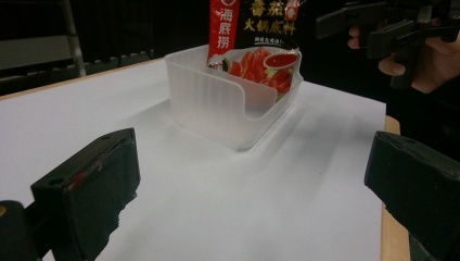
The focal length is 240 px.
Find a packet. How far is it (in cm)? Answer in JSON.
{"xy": [254, 32], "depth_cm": 35.9}
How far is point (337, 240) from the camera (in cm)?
21.1
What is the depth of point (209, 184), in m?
0.25
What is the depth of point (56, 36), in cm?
152.6
